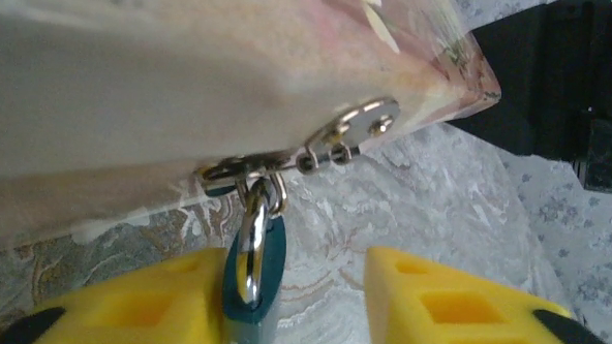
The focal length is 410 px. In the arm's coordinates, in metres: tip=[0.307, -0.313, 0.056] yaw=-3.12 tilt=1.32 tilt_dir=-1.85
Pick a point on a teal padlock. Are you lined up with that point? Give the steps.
Teal padlock: pixel (255, 276)
Where the gripper would land if lowered vertically: (187, 303)
Offset right in the picture: about -0.018 m, after correcting for the viewing angle (in raw pixels, the point is right of the landing spot)
Offset up in the picture: about -0.008 m, after correcting for the viewing angle (in raw pixels, the point is above the landing spot)
Picture right, in the arm's axes = (cos(yaw), sin(yaw)) = (cos(-3.12), sin(-3.12)) = (-1.000, -0.022)
Picture up, in the arm's axes = (-sin(yaw), cos(yaw)) = (0.022, -1.000)
Move = offset right * picture right + offset up * picture up = -0.018 * (-1.000, -0.022) + (-0.008) * (0.022, -1.000) = (0.018, 0.008) m
New position = tip + move = (0.307, -0.313) + (0.018, 0.008) = (0.325, -0.305) m
Distance to move = sqrt(0.018^2 + 0.008^2) = 0.01970 m
Lined up (within 0.02 m)? 0.01970 < 0.02, so yes
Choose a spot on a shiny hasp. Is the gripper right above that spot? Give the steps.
Shiny hasp: pixel (354, 126)
Where the gripper would land if lowered vertically: (187, 303)
Offset right in the picture: about -0.024 m, after correcting for the viewing angle (in raw pixels, the point is right of the landing spot)
Offset up in the picture: about 0.010 m
Picture right, in the arm's axes = (cos(yaw), sin(yaw)) = (cos(-3.12), sin(-3.12)) = (-1.000, -0.022)
Picture up, in the arm's axes = (-sin(yaw), cos(yaw)) = (0.022, -1.000)
Move = offset right * picture right + offset up * picture up = -0.024 * (-1.000, -0.022) + 0.010 * (0.022, -1.000) = (0.024, -0.009) m
New position = tip + move = (0.307, -0.313) + (0.024, -0.009) = (0.331, -0.322) m
Distance to move = sqrt(0.024^2 + (-0.009)^2) = 0.026 m
Lined up (within 0.02 m)? 0.026 >= 0.02, so no
